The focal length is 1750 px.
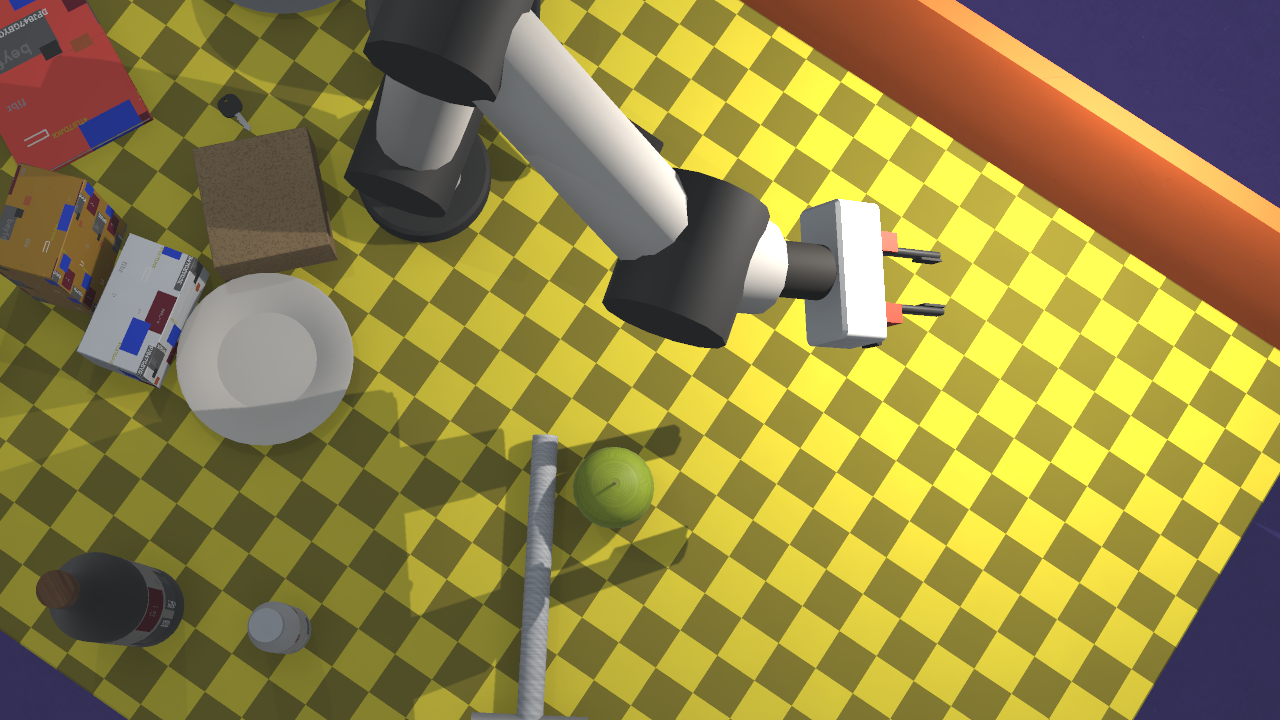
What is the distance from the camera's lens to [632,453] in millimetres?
1669

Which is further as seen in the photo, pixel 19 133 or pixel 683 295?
pixel 19 133

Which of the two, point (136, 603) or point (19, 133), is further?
point (19, 133)

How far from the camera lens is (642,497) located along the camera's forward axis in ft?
5.419

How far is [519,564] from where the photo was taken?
1.695 m

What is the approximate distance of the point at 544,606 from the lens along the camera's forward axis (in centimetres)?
166.7

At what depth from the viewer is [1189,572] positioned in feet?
5.655

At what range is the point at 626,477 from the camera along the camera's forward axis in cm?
164.5

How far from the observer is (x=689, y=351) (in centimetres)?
174.2

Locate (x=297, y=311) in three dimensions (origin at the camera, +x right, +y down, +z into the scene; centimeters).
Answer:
(-33.8, -4.8, 172.3)

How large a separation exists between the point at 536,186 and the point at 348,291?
0.216 metres

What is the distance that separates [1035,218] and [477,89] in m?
0.749

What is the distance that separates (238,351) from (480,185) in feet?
0.946

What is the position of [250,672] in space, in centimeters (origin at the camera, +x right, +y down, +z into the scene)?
(-37.1, 29.8, 166.5)

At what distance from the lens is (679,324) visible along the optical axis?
134.0 centimetres

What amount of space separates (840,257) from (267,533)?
25.15 inches

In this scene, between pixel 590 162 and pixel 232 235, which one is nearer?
pixel 590 162
